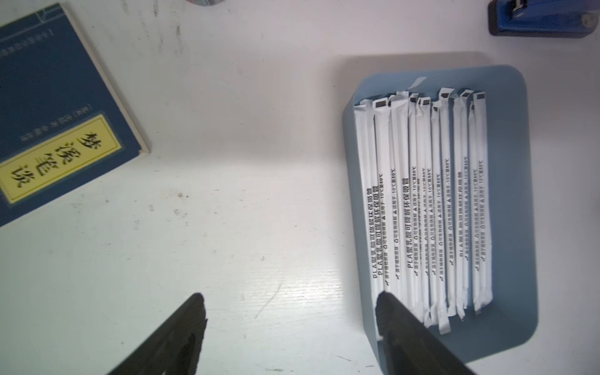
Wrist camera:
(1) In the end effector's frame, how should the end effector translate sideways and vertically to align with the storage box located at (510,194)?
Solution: 23.3 cm to the right, 2.4 cm down
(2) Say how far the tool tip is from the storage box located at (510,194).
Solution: 27.1 cm
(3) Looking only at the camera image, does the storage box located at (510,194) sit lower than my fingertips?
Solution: no
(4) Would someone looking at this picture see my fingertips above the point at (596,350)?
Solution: yes
